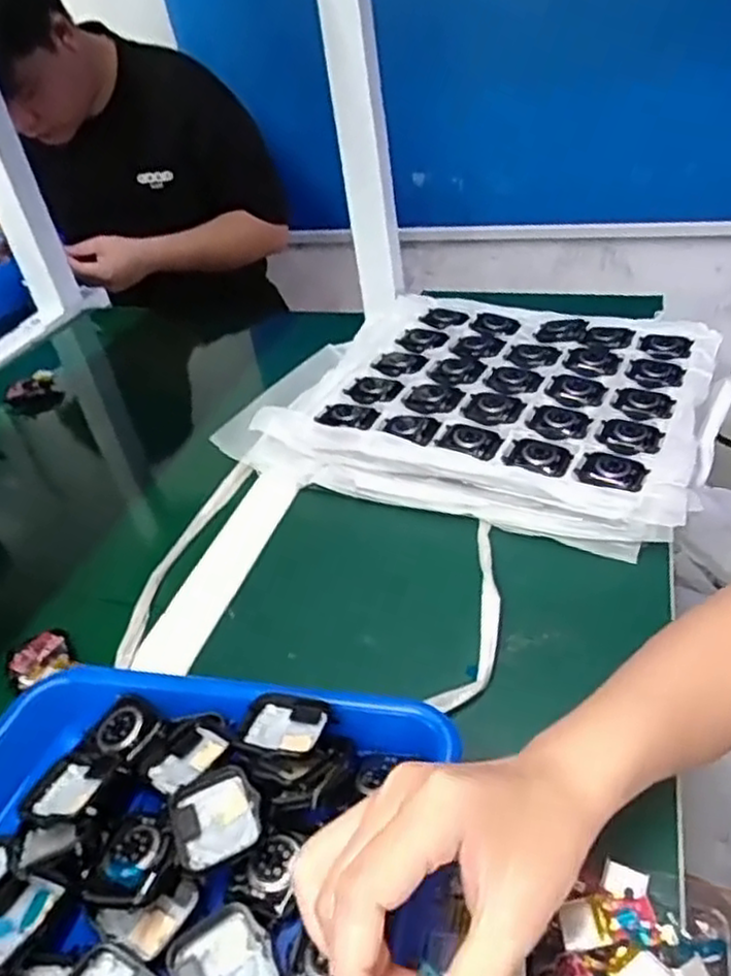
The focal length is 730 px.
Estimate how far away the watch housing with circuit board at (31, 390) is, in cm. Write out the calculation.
Edges: (5, 403), (55, 376)
Physical size ≈ 5.8 cm
Size in the image = √((55 - 5)² + (403 - 376)²) = 57 px
Distance = focal length × physical size / size in the image = 730 × 5.8 / 57 = 74.3 cm
